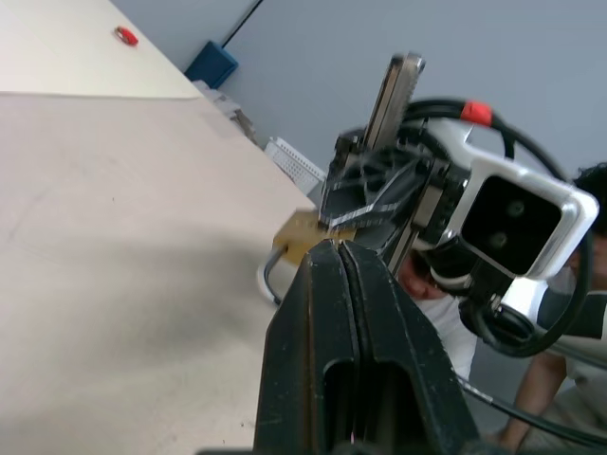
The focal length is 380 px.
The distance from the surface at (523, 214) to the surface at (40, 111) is 328 millimetres.
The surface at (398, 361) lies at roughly 60 millimetres from the camera.
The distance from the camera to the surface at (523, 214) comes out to 169 millimetres.
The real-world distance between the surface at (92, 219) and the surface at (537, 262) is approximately 252 millimetres.
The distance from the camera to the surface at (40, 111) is 278 millimetres.
